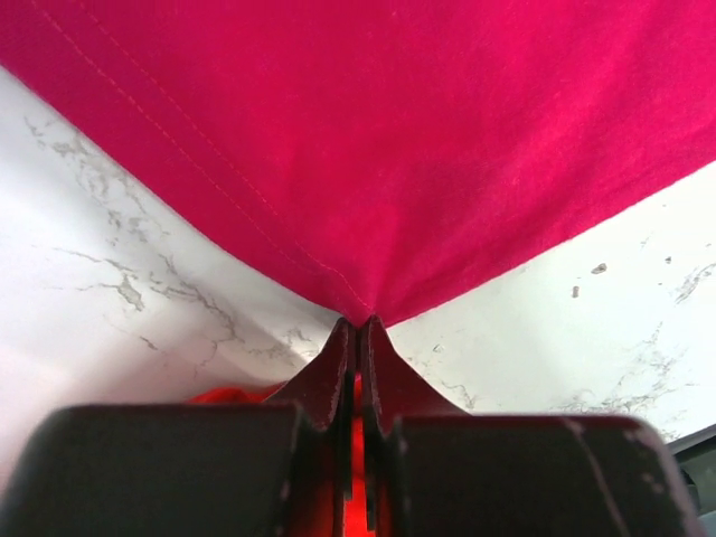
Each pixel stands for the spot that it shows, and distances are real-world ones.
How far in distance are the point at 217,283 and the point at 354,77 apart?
7.2 cm

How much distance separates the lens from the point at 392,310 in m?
0.148

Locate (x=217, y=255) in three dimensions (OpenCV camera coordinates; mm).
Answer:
(-42, -4, 126)

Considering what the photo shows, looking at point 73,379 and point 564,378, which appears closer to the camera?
point 73,379

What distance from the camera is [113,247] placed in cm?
11.9

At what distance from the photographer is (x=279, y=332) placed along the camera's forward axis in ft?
0.490

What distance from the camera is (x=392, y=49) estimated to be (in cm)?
9.8

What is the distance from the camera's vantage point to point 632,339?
18.8 centimetres

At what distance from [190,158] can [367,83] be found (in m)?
0.046

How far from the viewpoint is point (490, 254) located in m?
0.141

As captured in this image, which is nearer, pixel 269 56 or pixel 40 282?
pixel 269 56

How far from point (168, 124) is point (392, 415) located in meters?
0.082

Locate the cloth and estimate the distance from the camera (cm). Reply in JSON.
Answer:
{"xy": [369, 168], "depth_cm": 11.5}

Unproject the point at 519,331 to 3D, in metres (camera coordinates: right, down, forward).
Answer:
(0.061, 0.024, 0.171)

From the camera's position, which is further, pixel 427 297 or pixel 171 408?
pixel 427 297

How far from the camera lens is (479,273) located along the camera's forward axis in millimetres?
145

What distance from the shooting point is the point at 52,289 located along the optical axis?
124mm

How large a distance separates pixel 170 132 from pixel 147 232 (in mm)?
30
